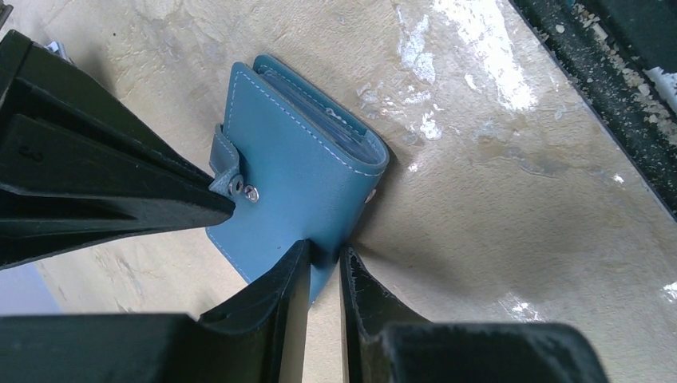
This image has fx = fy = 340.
I need to line up with the silver snap near column 250, row 191. How far sideways, in centimetres? Answer in JSON. Count right as positive.
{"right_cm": -3.4}
I need to line up with the teal-blue leather folding card holder near column 299, row 159. How far sideways, in centimetres? Answer in JSON. Use signs: + is right.
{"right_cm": -0.9}
Going 6 centimeters along the direction the fingers point: short of the silver snap near column 250, row 191 still? Answer in JSON.
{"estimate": false}
Give me the range from the camera to the teal-blue leather folding card holder near column 299, row 159. Give it in centimetres. Answer in JSON.
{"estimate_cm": 13.2}
